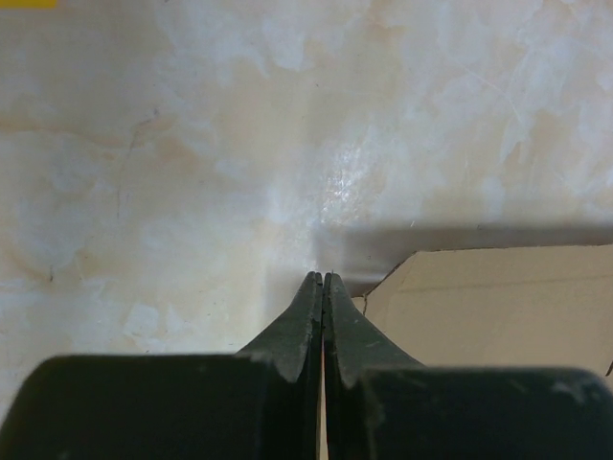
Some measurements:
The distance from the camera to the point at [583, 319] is 26.0 centimetres.
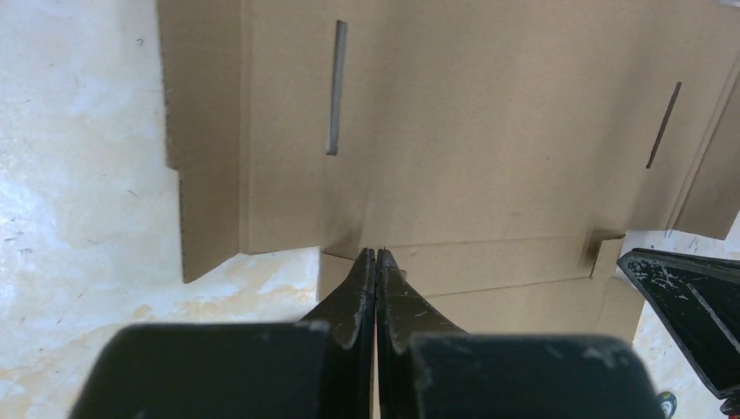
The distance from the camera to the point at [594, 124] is 20.3 centimetres.
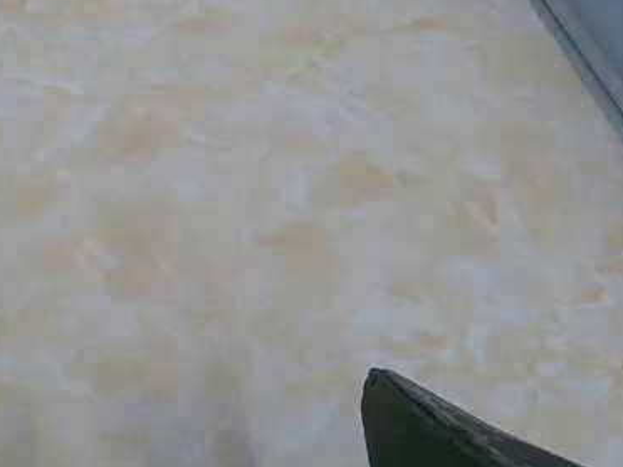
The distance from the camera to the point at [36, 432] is 19.7 centimetres.
